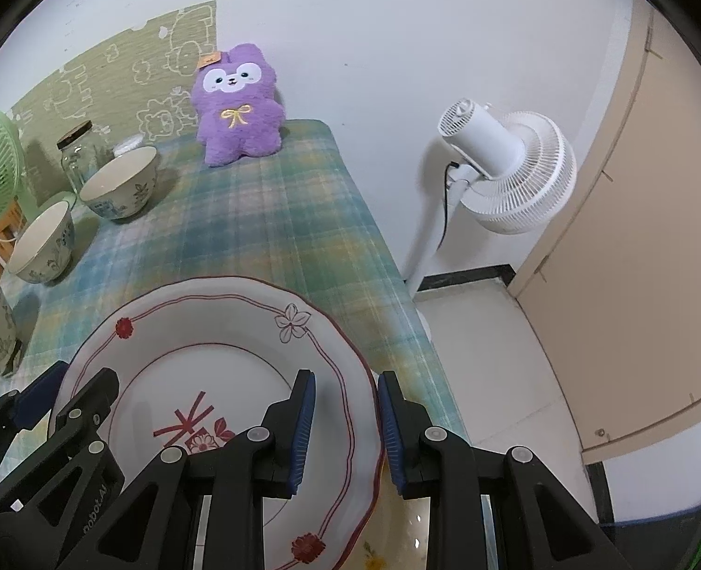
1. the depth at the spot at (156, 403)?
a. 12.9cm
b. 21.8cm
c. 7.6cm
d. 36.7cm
a.
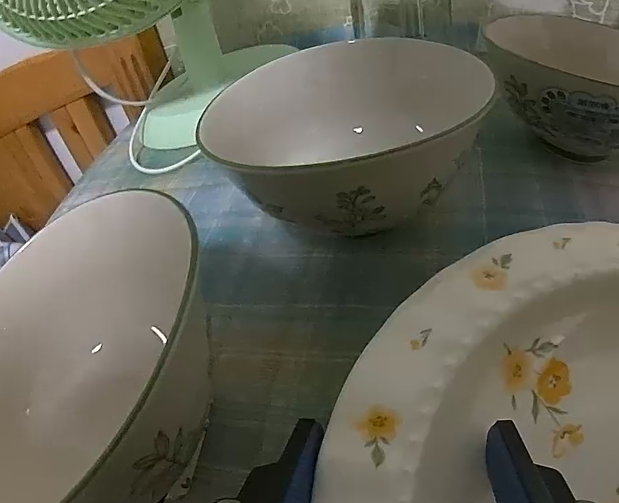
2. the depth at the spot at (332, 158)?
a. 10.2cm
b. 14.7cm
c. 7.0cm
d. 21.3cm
d.
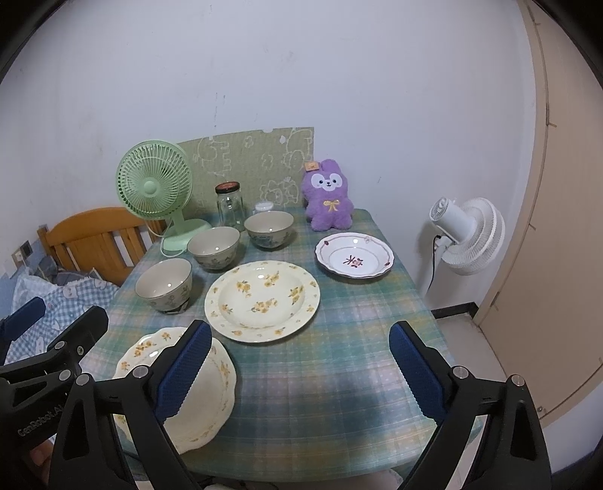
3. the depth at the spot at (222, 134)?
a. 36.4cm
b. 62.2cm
b.
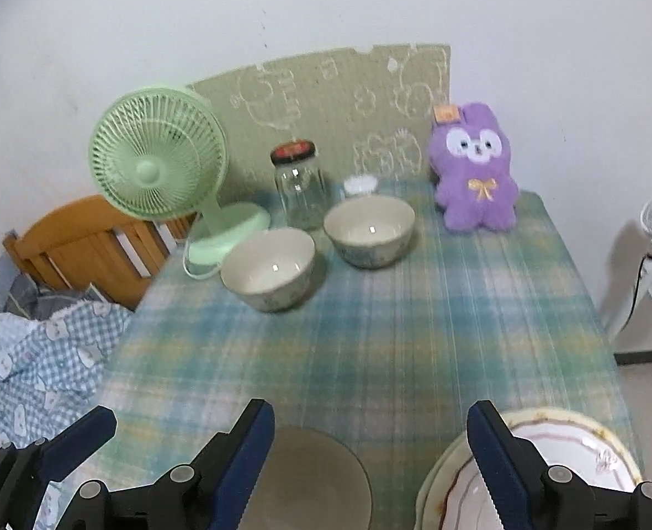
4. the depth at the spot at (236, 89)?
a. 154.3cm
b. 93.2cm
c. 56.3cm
c.
